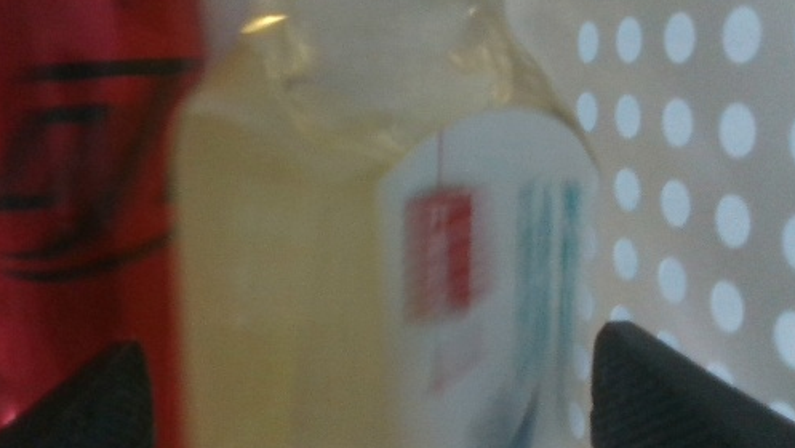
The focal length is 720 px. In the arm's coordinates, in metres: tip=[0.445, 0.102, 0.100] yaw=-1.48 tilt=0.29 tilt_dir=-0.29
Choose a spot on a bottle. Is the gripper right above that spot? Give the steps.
Bottle: at (387, 178)
Where the gripper would land: (343, 283)
Offset right in the picture ≈ 0.014 m
Offset up in the picture ≈ 0.028 m
Picture right, in the arm's axes = (cos(yaw), sin(yaw)) = (cos(-1.48), sin(-1.48)) = (0.091, -0.996)
Picture up, in the arm's axes = (-sin(yaw), cos(yaw)) = (0.996, 0.091)
Move = offset right × picture right + offset up × picture up = 0.014 × (0.091, -0.996) + 0.028 × (0.996, 0.091) = (0.029, -0.011) m
New position = tip + move = (0.445, 0.102) + (0.029, -0.011) = (0.474, 0.091) m
Distance to move = √(0.029² + (-0.011)²) = 0.031 m
Lined up (within 0.02 m)? 0.031 ≥ 0.02, so no
